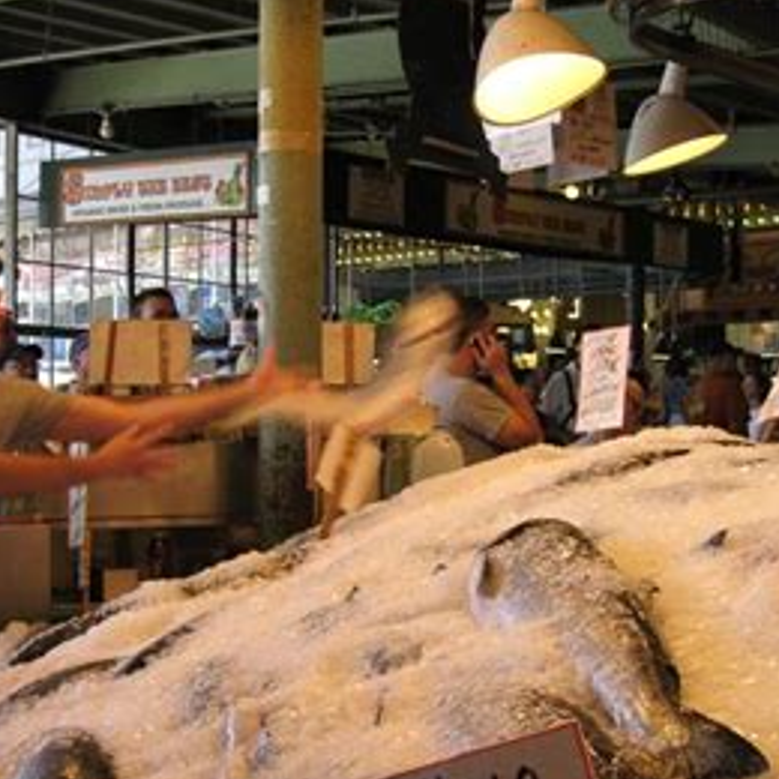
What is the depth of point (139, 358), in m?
5.207
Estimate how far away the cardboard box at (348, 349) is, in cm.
600.4
